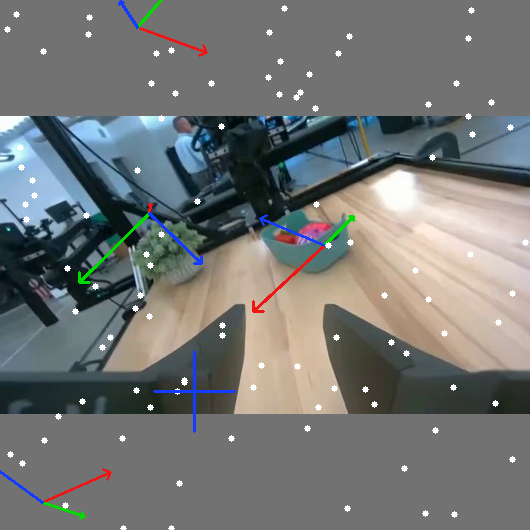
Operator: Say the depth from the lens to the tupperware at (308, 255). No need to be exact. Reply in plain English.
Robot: 40 cm.
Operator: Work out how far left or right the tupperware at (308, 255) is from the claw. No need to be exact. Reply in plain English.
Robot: Best guess: 6 cm to the right.
